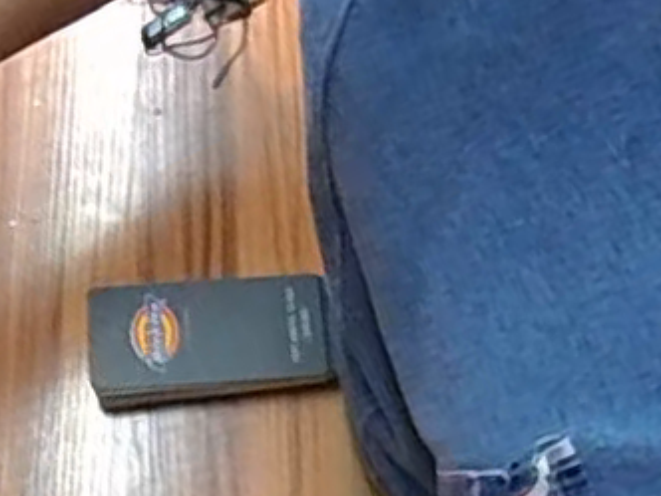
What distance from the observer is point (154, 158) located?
57.5 cm

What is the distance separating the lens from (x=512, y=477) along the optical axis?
10.18 inches

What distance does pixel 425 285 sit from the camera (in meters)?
0.30

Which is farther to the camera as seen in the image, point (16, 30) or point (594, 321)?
point (16, 30)

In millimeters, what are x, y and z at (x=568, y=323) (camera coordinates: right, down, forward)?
(52, 17, 257)

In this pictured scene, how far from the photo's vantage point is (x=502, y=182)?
271 mm

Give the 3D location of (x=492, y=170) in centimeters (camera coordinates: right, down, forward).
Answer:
(3.7, -1.8, 27.2)

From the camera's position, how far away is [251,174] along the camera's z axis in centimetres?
58.1

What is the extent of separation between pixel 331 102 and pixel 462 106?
0.149 ft

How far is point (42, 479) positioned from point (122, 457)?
0.04 metres

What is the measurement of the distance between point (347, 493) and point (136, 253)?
15.8 centimetres

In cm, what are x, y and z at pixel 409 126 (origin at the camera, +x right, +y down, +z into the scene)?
(1.9, -3.0, 28.9)

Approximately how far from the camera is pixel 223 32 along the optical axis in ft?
1.98

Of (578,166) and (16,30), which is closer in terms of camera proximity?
(578,166)

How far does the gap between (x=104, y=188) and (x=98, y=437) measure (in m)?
0.13

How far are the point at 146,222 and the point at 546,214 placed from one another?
0.34 metres

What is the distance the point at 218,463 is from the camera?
52.5 cm

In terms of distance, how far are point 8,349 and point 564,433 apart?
1.160ft

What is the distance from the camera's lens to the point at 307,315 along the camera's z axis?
0.53m

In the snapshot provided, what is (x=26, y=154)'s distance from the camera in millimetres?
564
